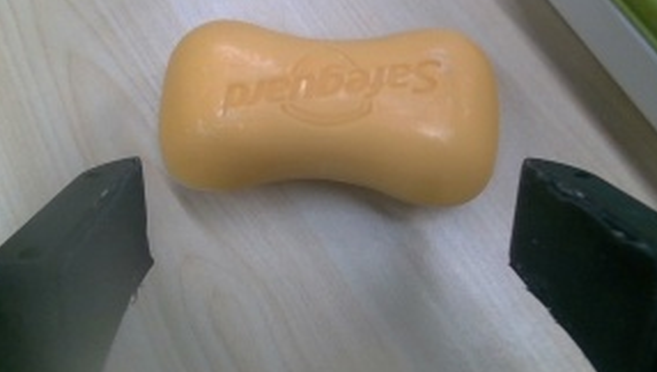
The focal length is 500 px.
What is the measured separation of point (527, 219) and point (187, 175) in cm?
8.5

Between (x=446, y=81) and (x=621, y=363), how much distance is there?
0.253 feet

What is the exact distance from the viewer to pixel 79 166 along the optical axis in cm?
15.4

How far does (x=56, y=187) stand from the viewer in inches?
6.01

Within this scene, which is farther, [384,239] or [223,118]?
[384,239]

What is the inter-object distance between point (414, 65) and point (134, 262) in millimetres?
85

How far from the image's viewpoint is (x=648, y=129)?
16.1 cm

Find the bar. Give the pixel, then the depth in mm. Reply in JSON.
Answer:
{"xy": [329, 111], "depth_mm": 129}

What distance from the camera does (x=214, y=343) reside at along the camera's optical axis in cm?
14.5

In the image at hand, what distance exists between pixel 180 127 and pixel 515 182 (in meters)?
0.100

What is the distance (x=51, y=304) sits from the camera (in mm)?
63

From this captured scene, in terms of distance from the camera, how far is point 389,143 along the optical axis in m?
0.131

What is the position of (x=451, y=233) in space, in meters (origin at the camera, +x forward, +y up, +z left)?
(0.153, -0.014, -0.036)

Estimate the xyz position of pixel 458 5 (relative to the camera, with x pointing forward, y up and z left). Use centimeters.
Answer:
(16.8, 6.1, -4.3)

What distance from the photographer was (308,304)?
14.8cm

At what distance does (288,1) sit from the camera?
0.549ft

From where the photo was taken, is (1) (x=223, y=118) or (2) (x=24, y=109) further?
(2) (x=24, y=109)
